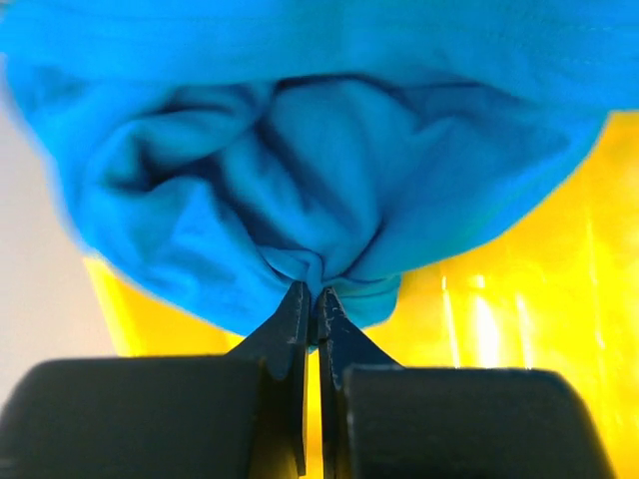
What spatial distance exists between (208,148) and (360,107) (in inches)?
2.04

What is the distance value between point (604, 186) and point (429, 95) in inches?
2.71

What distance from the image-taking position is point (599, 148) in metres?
0.129

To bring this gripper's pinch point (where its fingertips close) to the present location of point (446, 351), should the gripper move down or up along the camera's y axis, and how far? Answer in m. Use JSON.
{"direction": "down", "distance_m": 0.030}

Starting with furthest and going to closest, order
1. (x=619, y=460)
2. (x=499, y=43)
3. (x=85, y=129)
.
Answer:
(x=619, y=460) > (x=85, y=129) > (x=499, y=43)

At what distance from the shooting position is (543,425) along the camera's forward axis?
0.103 ft

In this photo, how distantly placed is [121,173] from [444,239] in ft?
0.354

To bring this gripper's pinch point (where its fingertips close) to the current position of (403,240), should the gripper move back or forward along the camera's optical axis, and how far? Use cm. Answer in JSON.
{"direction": "back", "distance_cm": 2.0}

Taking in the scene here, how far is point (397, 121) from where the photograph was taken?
0.408 ft

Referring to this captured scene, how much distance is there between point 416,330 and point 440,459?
15.8cm

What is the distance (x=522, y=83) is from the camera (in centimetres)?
10.2

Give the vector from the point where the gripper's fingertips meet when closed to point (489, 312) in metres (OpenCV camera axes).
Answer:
(0.073, 0.010, 0.014)

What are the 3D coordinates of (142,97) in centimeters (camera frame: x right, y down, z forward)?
(-5.5, -4.5, 11.8)

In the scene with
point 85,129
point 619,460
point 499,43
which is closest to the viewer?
point 499,43

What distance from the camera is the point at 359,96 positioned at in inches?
4.89

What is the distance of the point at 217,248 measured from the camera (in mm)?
139

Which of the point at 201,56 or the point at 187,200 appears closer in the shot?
the point at 201,56

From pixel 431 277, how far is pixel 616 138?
3.25 inches

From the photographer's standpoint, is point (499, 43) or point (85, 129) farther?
point (85, 129)

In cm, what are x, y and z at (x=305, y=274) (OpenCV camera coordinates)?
(-0.5, 1.1, 13.4)

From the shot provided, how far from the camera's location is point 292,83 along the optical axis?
0.130 meters

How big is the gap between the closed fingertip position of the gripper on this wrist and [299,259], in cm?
2.1

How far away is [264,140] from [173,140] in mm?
30

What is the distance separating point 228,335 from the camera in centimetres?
24.1

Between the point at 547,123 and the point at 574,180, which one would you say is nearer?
the point at 547,123

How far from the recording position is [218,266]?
0.470 ft

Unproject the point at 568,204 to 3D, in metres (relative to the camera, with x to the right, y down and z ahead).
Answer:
(0.089, -0.014, 0.138)
